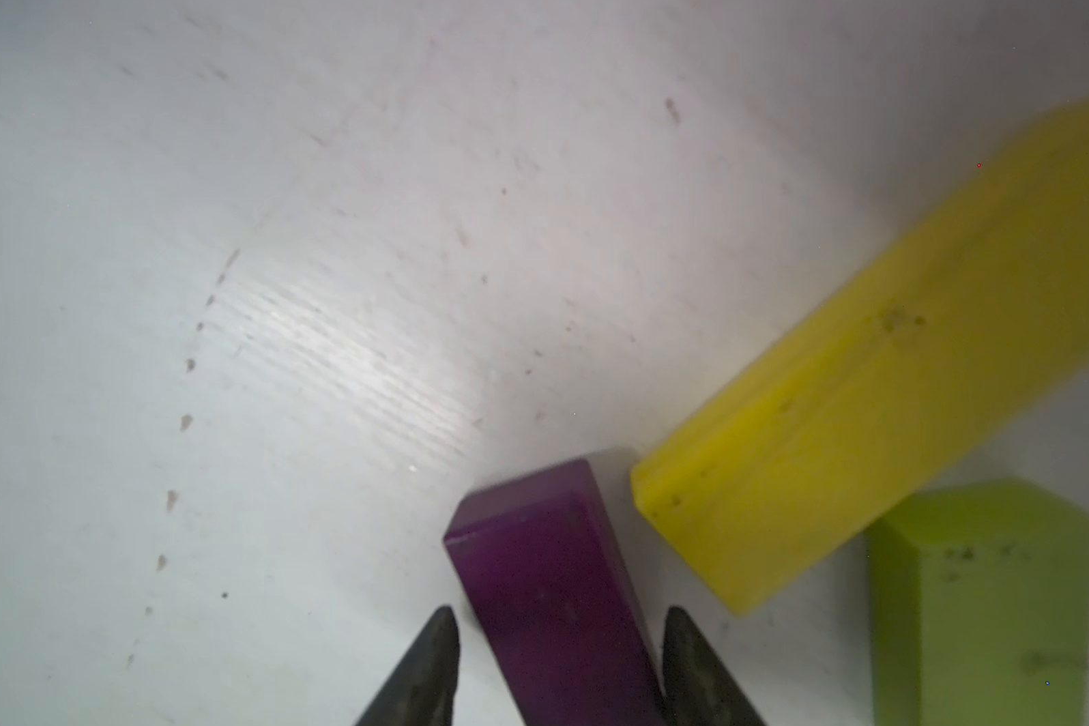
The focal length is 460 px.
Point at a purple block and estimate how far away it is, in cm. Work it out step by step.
Pixel: (552, 617)
Edges: (493, 652), (638, 603)
Size in pixels = √((638 − 493)² + (652 − 603)²) = 153 px
True size ≈ 2.8 cm
Distance from the camera = focal length × true size ÷ size in pixels = 460 × 2.8 ÷ 153 = 8.4 cm
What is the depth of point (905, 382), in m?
0.074
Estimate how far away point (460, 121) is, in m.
0.079
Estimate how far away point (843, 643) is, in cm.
10.3
